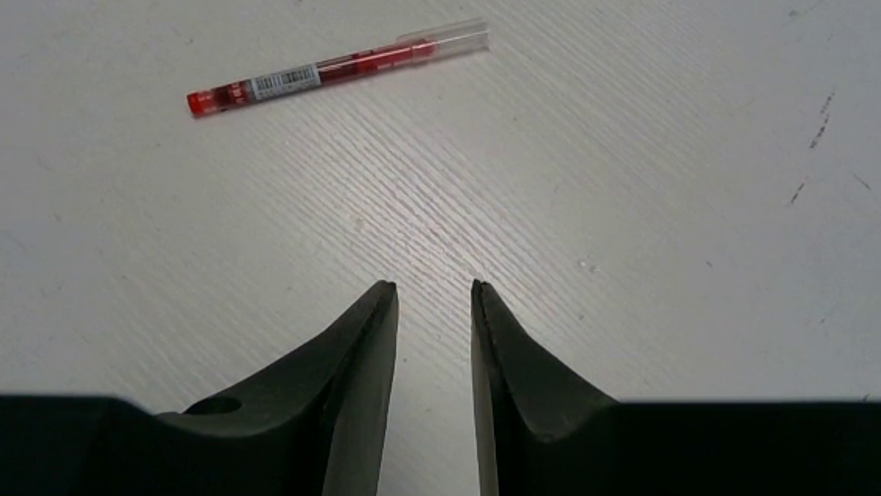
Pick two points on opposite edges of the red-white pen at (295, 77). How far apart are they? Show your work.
Real span ≈ 14.3 cm
Opposite edges: (188, 103), (487, 31)
Span in the image = √((487 − 188)² + (103 − 31)²) = 308 px
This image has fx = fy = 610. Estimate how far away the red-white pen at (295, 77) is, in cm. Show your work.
Distance from the camera = focal length × real span / span in the image = 610 × 14.3 / 308 = 28.3 cm
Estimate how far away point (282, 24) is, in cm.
28.6
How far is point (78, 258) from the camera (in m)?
0.25
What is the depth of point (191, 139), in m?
0.27
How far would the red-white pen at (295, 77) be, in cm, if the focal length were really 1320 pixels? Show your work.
Distance from the camera = focal length × real span / span in the image = 1320 × 14.3 / 308 = 61.3 cm
